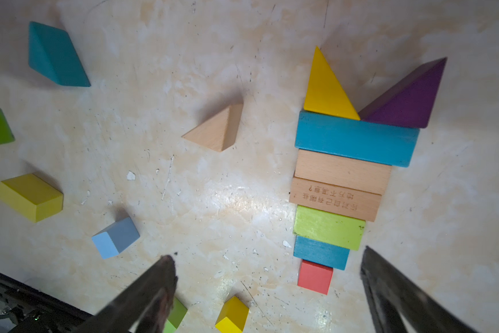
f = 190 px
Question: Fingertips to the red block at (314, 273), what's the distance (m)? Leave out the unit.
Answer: 0.121

